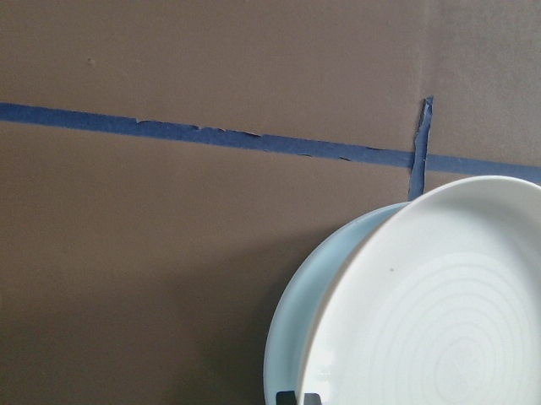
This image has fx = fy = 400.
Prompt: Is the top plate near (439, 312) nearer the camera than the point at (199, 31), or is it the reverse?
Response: top plate near (439, 312)

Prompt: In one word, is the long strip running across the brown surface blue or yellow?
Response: Blue

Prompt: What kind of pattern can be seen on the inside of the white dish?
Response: Faint concentric rings

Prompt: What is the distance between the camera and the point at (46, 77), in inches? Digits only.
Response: 8.2

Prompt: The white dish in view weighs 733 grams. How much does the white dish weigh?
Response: The white dish weighs 733 grams.

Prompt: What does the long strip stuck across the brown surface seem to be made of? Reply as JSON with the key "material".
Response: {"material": "tape"}

